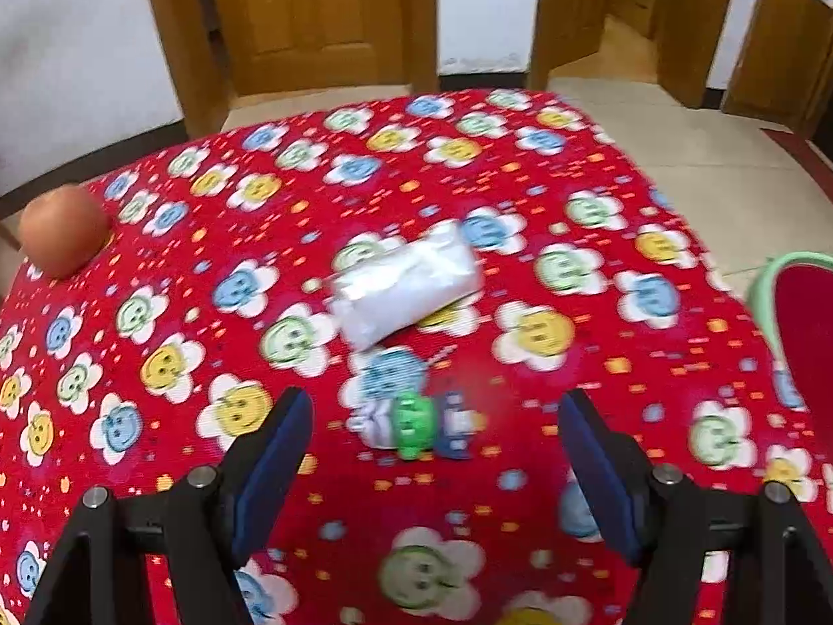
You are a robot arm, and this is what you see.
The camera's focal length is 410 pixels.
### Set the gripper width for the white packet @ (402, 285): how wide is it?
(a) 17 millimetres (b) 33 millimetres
b

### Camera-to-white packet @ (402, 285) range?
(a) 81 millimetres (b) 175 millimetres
b

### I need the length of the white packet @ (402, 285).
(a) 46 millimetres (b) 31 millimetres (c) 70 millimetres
c

